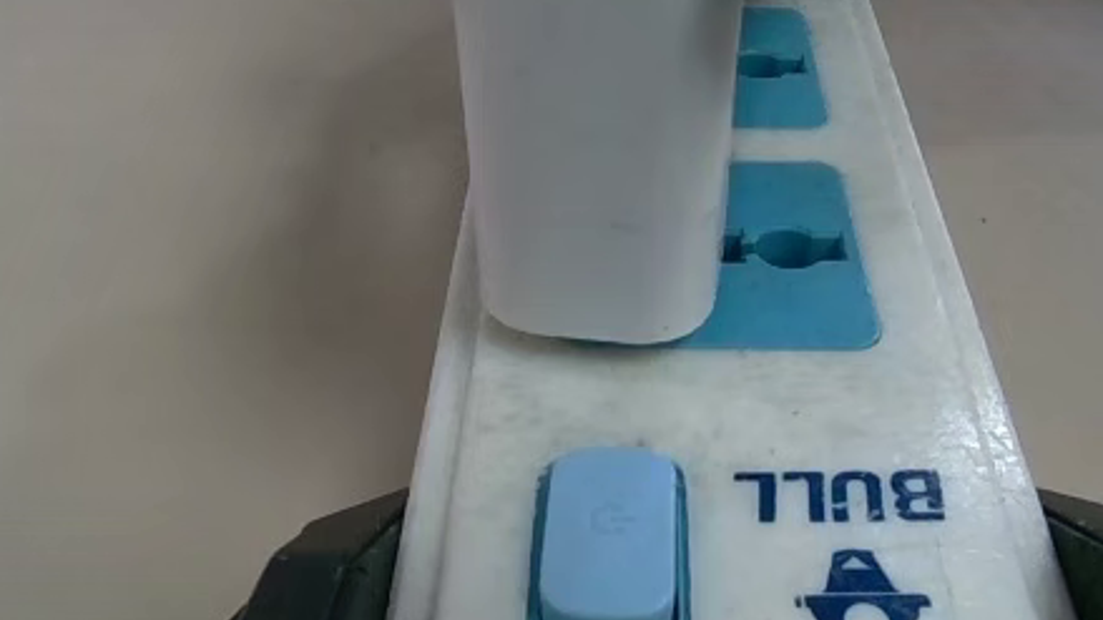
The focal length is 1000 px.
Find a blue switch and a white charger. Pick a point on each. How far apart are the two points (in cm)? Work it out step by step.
Blue switch: at (606, 548), depth ≈ 8.4 cm
White charger: at (586, 96), depth ≈ 8.2 cm
Gap across the image ≈ 3.8 cm
Depth gap = 8.4 - 8.2 = 0.2 cm
Total distance = sqrt(gap across the image^2 + depth gap^2) = sqrt(3.8^2 + 0.2^2) = 3.8 cm
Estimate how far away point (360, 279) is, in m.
0.16
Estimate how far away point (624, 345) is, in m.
0.10
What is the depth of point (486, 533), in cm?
8.9
